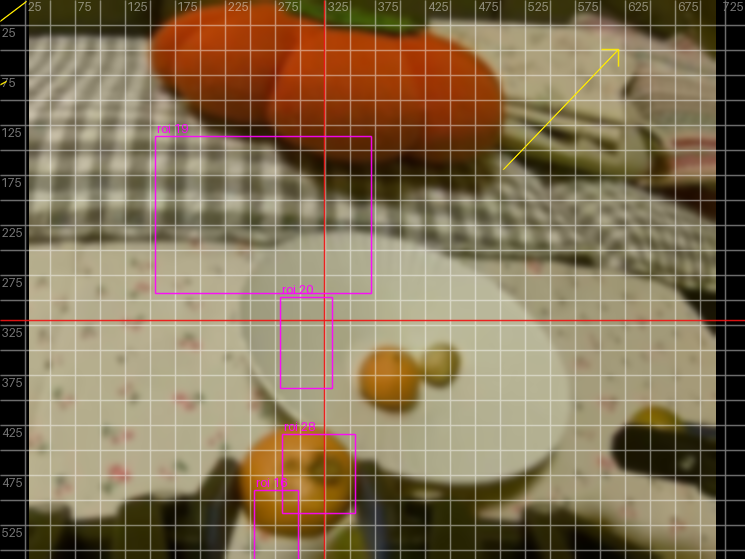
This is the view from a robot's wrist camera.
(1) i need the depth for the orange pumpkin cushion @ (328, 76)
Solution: 410mm
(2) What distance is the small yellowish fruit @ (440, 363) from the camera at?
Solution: 334mm
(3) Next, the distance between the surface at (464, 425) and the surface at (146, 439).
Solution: 181mm
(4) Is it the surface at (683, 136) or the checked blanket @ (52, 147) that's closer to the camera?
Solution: The checked blanket @ (52, 147)
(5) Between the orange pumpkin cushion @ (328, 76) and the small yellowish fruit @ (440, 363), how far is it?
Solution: 240mm
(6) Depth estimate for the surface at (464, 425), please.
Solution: 308mm
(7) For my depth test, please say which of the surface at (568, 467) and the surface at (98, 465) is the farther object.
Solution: The surface at (568, 467)
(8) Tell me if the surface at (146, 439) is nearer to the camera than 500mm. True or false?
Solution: True
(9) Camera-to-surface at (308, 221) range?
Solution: 431mm
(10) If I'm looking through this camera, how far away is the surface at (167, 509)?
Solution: 96mm
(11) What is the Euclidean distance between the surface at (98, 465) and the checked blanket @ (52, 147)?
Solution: 273mm
